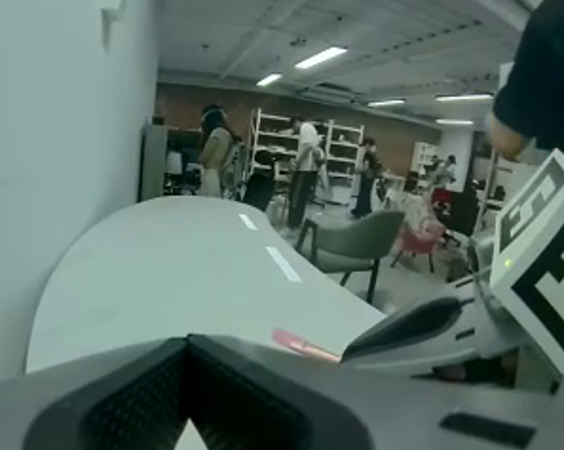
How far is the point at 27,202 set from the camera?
28.8 centimetres

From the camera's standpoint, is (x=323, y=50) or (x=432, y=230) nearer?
(x=323, y=50)

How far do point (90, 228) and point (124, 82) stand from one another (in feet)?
1.907

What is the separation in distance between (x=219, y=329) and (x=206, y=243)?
0.313 metres

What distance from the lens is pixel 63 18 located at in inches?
11.68

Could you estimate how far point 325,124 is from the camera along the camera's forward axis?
4.820 m

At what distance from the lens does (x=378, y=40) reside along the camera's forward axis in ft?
12.189

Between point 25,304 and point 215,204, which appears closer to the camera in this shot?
point 25,304

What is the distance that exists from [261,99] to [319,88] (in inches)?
40.46

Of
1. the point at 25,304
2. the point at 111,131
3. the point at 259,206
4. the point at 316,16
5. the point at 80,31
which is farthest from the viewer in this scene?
the point at 316,16

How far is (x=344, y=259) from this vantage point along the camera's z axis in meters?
1.539

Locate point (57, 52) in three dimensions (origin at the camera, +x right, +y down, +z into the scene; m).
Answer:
(-0.332, -0.276, 0.305)

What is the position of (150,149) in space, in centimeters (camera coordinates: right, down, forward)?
(-76.0, -45.4, 153.4)

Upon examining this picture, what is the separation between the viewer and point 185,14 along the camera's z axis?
289.1 centimetres

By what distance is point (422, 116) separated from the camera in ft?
16.978

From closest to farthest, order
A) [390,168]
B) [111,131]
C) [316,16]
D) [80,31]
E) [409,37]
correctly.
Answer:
[80,31]
[111,131]
[316,16]
[409,37]
[390,168]

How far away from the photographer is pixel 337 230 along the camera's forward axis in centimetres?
146.1

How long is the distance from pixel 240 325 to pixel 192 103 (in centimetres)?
482.7

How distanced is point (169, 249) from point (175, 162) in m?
1.873

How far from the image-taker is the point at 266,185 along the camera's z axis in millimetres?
2133

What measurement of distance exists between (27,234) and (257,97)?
4865 mm

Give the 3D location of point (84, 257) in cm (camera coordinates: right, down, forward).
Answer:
(-37.3, 7.2, 46.4)

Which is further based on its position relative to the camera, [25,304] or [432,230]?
[432,230]
